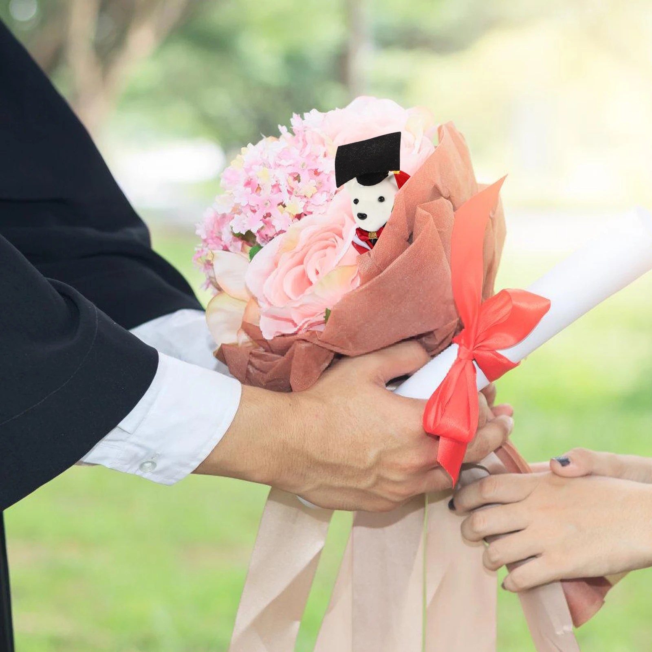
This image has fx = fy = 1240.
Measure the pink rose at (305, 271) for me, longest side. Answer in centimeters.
Approx. 9.5 cm
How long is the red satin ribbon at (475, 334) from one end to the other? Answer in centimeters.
Approx. 18.5 cm
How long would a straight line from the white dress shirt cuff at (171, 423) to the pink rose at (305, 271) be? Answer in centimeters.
Approx. 12.2 cm
